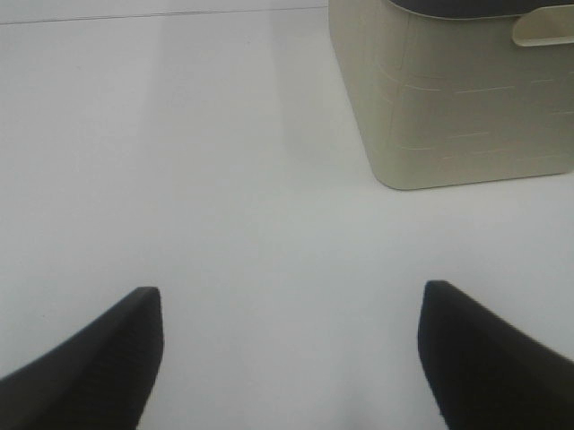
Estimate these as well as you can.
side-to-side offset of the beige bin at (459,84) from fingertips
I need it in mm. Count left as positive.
-131
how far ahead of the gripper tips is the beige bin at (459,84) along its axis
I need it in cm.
23.6
